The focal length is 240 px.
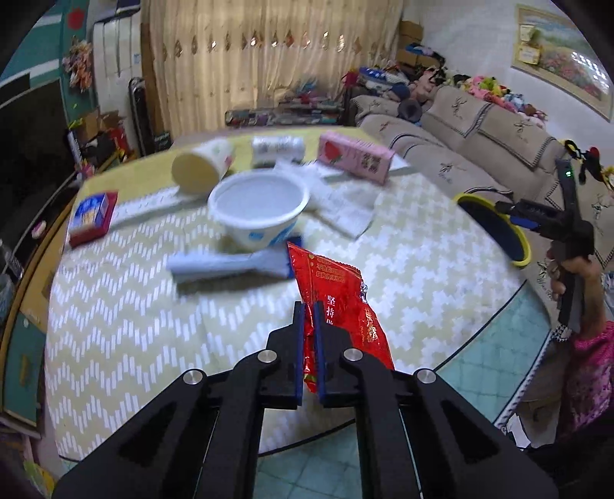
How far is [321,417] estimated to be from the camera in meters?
0.136

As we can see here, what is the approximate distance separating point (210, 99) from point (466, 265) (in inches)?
115.08

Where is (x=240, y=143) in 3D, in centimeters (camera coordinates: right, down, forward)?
(-12.1, -20.4, 39.2)

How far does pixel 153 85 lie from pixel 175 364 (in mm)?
2953

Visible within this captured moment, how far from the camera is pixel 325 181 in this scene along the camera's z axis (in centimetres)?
34.2

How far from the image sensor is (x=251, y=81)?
86.41 inches

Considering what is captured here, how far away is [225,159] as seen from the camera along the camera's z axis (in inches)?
11.83

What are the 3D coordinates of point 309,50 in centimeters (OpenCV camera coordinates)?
(4.2, -234.5, 196.9)

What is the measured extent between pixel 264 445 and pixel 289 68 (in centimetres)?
306.7

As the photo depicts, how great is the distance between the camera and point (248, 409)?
50 mm

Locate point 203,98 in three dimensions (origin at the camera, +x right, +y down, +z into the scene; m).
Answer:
(-1.175, -1.786, 2.105)

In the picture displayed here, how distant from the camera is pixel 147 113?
1597mm

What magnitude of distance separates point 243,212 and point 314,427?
8.45 inches

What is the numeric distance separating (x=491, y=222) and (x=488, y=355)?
47.5 centimetres

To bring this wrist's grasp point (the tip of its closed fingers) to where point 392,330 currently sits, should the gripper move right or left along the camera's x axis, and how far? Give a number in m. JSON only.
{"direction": "right", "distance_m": 0.074}

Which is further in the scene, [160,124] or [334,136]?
[160,124]

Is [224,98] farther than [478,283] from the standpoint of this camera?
Yes

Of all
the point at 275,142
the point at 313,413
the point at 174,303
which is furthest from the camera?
the point at 275,142

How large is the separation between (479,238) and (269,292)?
1.024 feet

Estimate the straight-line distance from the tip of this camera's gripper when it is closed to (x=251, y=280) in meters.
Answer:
0.094

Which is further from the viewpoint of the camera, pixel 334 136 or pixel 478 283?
pixel 334 136

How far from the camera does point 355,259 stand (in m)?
0.239

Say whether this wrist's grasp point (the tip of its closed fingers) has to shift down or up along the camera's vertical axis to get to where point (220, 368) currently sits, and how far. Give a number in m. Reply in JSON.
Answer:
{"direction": "down", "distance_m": 0.051}

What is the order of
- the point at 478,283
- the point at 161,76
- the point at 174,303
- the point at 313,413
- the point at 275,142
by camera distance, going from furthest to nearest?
the point at 161,76, the point at 275,142, the point at 478,283, the point at 174,303, the point at 313,413

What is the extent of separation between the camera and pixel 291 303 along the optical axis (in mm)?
198

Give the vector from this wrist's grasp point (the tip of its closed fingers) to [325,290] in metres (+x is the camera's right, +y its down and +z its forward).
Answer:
(0.012, -0.014, 0.001)

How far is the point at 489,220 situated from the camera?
47.8 centimetres
